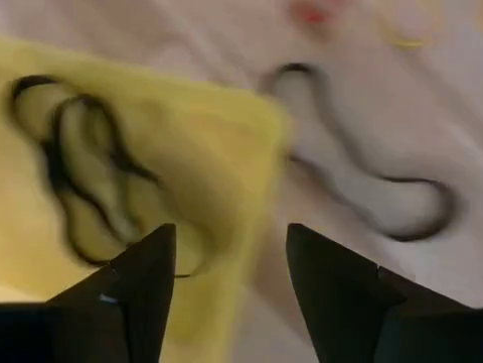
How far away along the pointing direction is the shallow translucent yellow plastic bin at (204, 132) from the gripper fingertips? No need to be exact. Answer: Roughly 13 centimetres
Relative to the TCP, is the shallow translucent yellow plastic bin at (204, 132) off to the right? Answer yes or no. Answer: No
